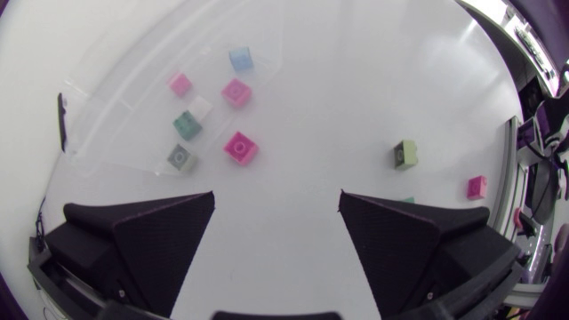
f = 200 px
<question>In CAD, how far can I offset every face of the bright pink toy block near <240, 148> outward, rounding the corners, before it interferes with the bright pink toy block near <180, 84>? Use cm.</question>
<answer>About 14 cm</answer>
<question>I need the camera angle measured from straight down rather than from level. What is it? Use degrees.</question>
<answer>About 15°</answer>
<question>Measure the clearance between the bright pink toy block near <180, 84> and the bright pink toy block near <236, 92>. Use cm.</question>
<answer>About 8 cm</answer>
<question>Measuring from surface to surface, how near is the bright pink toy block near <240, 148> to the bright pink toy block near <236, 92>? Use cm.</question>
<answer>About 4 cm</answer>
